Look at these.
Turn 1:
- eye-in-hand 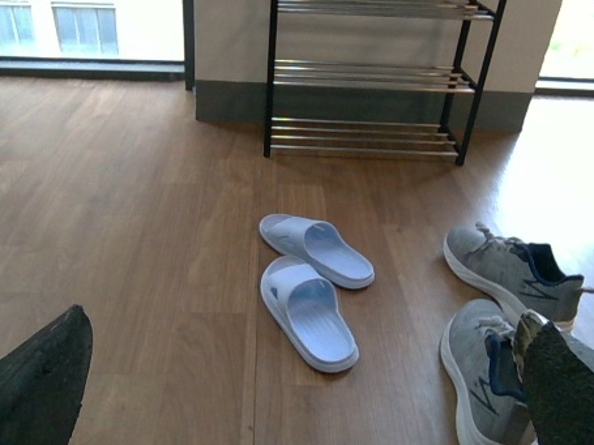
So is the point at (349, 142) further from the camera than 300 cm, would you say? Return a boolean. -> false
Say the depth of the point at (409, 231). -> 104.8 cm
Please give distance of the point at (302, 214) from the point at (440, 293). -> 32.3 cm
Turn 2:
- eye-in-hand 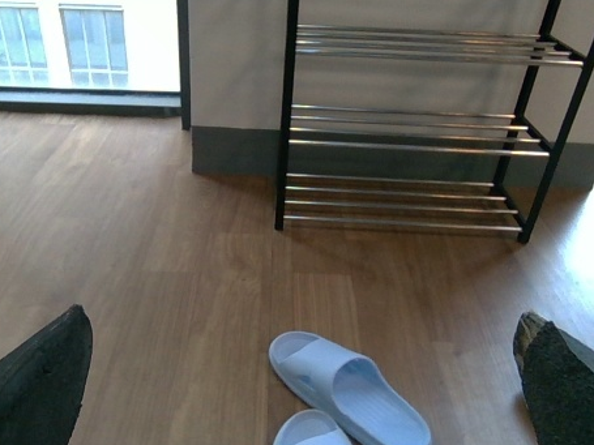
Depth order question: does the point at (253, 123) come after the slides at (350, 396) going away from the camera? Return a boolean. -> true
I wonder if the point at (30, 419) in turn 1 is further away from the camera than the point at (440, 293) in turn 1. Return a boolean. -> false
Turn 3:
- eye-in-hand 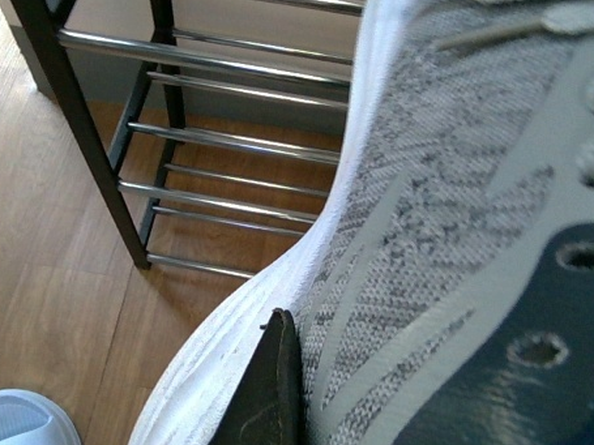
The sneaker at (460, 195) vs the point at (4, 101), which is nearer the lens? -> the sneaker at (460, 195)
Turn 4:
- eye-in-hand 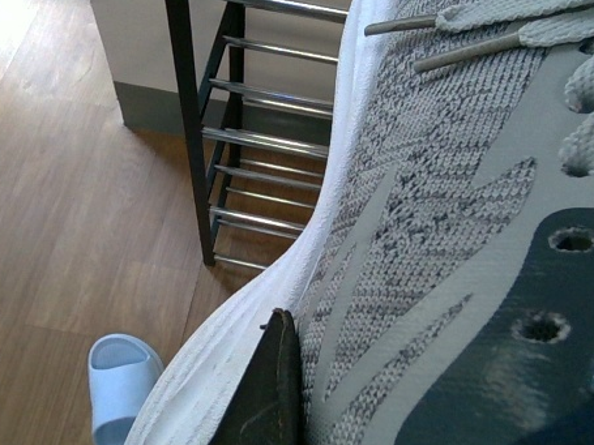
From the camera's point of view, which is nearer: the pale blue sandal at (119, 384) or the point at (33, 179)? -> the pale blue sandal at (119, 384)
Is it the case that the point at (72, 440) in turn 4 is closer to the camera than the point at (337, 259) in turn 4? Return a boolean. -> false
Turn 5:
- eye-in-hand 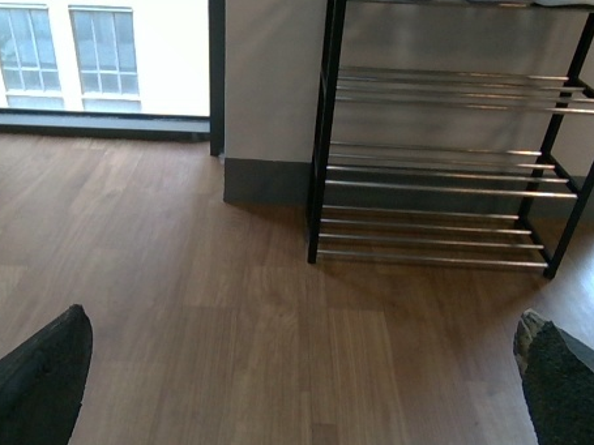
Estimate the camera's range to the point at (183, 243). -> 108.0 cm
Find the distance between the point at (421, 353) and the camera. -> 87.0 cm
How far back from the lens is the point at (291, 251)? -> 108.3 cm
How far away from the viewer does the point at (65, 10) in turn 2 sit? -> 170.0 cm
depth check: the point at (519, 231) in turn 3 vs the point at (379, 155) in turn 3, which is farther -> the point at (379, 155) in turn 3
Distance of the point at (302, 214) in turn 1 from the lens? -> 108.0 cm
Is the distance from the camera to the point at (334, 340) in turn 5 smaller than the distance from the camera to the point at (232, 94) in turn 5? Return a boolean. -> true
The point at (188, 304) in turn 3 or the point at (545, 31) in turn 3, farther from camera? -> the point at (188, 304) in turn 3
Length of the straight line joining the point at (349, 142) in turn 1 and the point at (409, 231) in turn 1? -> 42.0 cm
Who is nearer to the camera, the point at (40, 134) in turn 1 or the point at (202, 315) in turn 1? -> the point at (202, 315) in turn 1
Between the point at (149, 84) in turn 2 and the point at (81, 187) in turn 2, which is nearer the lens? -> the point at (81, 187) in turn 2
